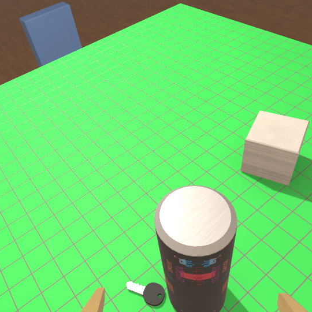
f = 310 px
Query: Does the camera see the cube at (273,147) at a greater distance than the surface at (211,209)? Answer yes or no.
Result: yes
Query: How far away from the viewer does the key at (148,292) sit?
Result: I'd estimate 29.6 cm.
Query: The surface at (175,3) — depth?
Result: Somewhere near 249.7 cm.
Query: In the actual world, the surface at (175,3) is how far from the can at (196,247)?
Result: My estimate is 264.5 cm.
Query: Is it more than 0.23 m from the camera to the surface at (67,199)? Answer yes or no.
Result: yes
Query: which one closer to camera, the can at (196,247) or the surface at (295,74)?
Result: The can at (196,247) is the nearer one.
